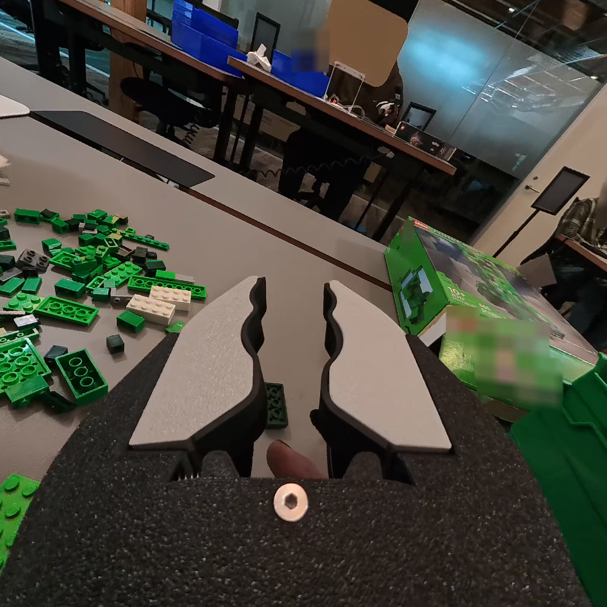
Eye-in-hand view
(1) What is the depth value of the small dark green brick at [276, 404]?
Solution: ~0.207 metres
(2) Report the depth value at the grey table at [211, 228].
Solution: ~0.365 metres
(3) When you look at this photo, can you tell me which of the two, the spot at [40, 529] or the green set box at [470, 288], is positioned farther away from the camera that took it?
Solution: the green set box at [470, 288]
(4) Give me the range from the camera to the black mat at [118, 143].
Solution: ~0.446 metres
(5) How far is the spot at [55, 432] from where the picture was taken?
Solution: ~0.149 metres
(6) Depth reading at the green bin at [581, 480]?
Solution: ~0.166 metres
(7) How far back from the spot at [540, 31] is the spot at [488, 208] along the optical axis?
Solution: ~0.860 metres
